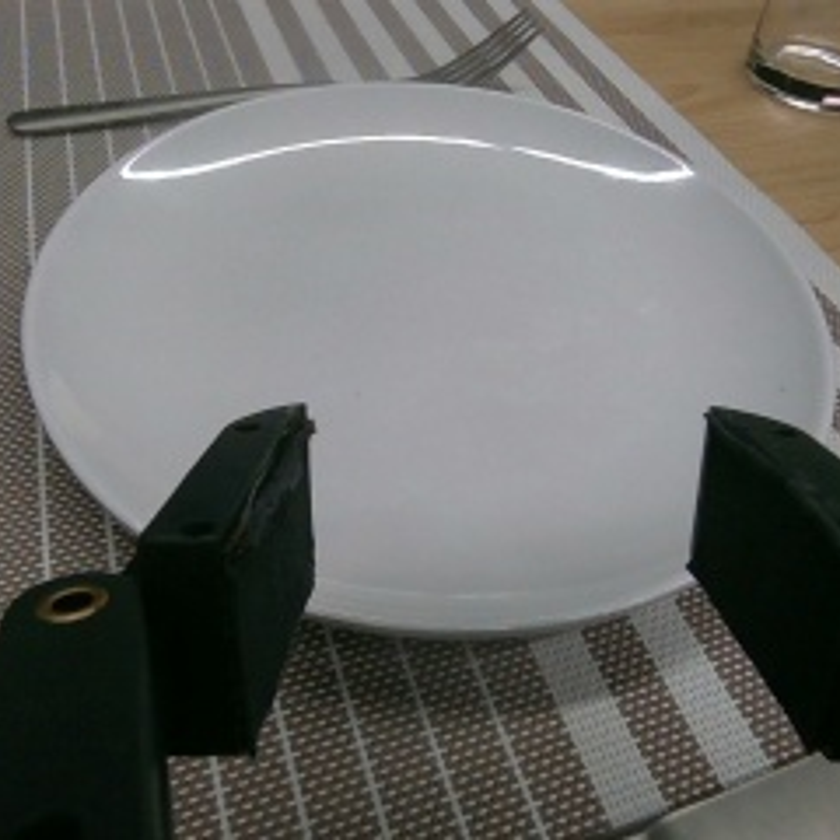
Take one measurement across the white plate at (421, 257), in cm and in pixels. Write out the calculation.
Real span: about 19.0 cm
Edges: (26, 360), (827, 360)
Span in the image = 827 - 26 = 801 px
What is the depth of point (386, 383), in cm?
18.9
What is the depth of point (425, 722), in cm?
14.2
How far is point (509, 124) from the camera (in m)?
0.26
